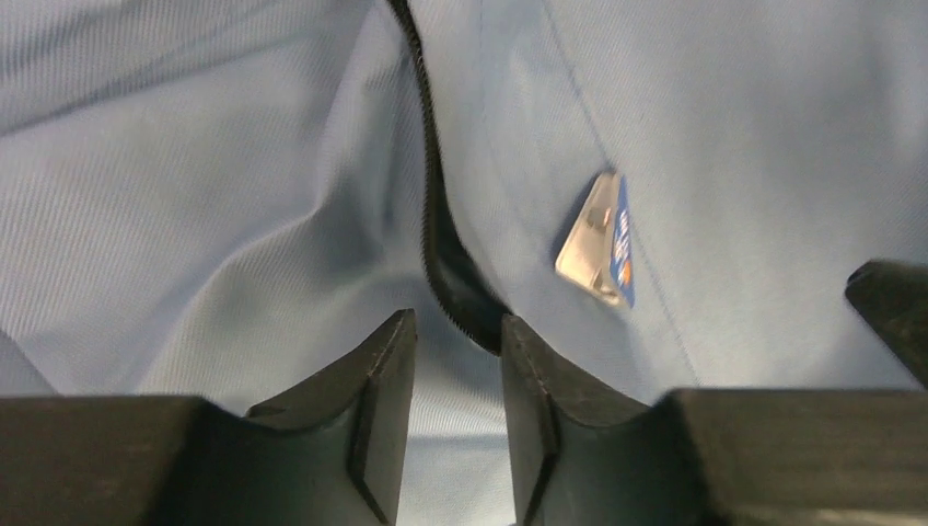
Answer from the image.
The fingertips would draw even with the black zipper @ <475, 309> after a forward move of 1.4cm.
